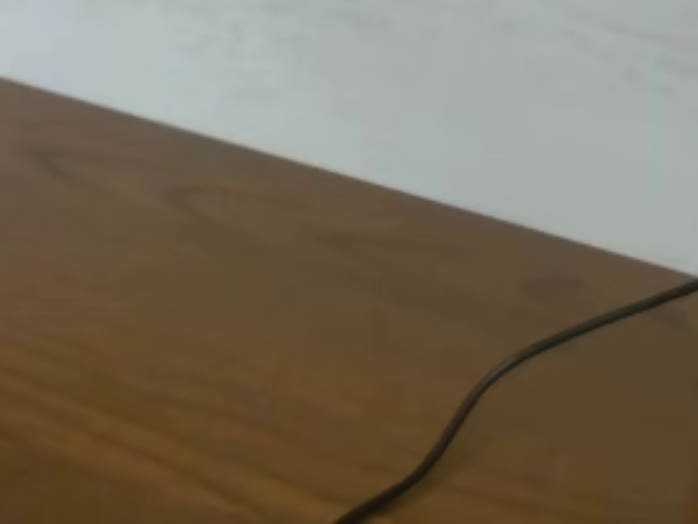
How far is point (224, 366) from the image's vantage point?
389 millimetres

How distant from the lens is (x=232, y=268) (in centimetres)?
46.4

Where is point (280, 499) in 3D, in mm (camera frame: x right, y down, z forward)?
(-25, 92, 323)

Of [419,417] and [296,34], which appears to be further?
[296,34]

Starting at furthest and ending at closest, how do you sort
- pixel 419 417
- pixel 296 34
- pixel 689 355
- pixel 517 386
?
pixel 296 34 > pixel 689 355 > pixel 517 386 > pixel 419 417

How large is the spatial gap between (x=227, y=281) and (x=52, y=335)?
3.68 inches

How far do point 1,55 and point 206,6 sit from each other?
0.175 meters

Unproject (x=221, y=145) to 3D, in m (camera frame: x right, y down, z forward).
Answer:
(-0.086, -0.080, 0.609)

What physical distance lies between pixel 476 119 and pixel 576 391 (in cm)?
24.9

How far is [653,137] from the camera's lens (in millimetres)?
561

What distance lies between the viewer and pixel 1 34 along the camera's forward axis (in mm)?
677

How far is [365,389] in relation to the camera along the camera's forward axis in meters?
0.389

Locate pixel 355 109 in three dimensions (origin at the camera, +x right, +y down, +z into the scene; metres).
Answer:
(0.007, -0.109, 0.617)

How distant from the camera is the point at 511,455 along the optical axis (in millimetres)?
360

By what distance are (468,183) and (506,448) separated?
0.942 ft

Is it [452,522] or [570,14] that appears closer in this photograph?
[452,522]

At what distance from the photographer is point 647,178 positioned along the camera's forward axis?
0.573m

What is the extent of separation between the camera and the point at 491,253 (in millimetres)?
527

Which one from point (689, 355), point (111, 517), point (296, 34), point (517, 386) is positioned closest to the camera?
point (111, 517)

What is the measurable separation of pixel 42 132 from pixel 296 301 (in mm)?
236

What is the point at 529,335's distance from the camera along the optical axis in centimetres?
45.1

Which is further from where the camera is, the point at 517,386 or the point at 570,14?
the point at 570,14

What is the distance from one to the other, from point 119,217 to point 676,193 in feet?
1.210
